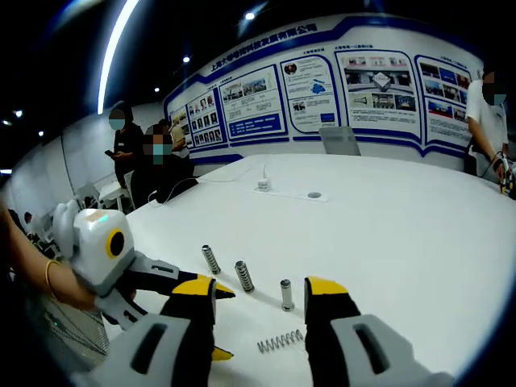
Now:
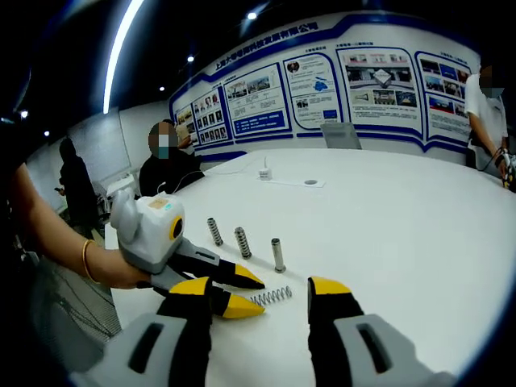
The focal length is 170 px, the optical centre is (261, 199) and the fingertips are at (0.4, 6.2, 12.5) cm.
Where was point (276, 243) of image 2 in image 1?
[287, 287]
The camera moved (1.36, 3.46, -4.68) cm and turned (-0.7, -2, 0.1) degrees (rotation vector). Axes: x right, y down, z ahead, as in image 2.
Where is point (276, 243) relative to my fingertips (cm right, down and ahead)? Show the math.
Match in image 1: (287, 287)
Lens distortion: too large to triangulate
Depth by eye ≈ 21.2 cm
Right of the camera ≈ 2.0 cm
Down from the camera ≈ 5.7 cm
Offset = (right, down, depth) − fingertips = (2.0, 5.7, 21.2) − (0.4, 6.2, 12.5) = (1.6, -0.5, 8.7) cm
Between the fingers? no
